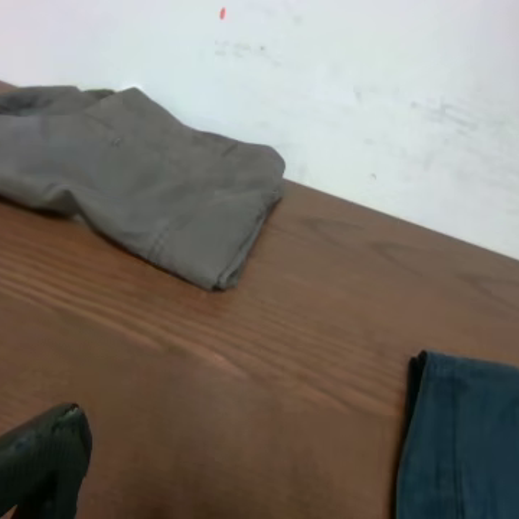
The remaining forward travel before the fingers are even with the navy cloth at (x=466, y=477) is 0.13 m.
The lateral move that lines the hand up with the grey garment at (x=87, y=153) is 0.20 m to the left.
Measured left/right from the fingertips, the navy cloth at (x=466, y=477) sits 0.10 m to the right.
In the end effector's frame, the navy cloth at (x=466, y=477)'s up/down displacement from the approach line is 0.18 m down.
